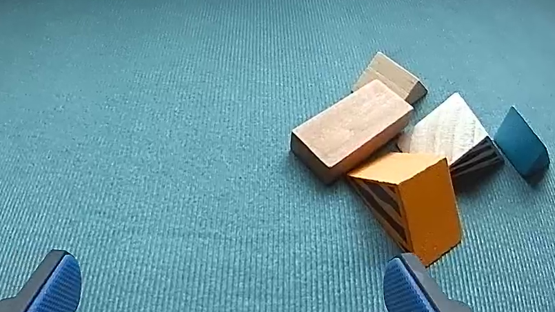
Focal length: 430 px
Give your best guess for how wide the tan block at x=341, y=135 is. Use a full sentence. -> The span of the tan block at x=341, y=135 from edge to edge is 0.030 m.
How far does the tan block at x=341, y=135 sit from the orange block at x=407, y=192? Use a full sentence. -> The vector from the orange block at x=407, y=192 to the tan block at x=341, y=135 has a length of 0.047 m.
Of the tan block at x=341, y=135 and the orange block at x=407, y=192, which lies nearer to the camera? Use a full sentence. -> In this photo, of the tan block at x=341, y=135 and the orange block at x=407, y=192, the one closer to the camera is the orange block.
